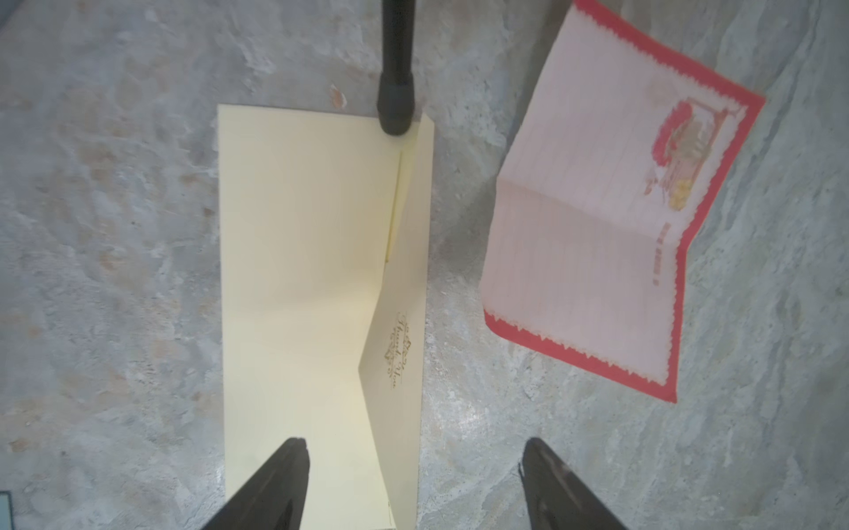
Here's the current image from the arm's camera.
- Hey, if someone wanted to slide the letter paper near (584, 220) so it lines up with the gripper, would they push it right or left in the photo?
A. right
B. left
- B
- If we want the gripper farther from the envelope, do we nudge it right or left?
A. left
B. right
- B
- Which vertical direction in image space decreases the gripper's distance from the letter paper near (584, 220)?
A. down
B. up
- B
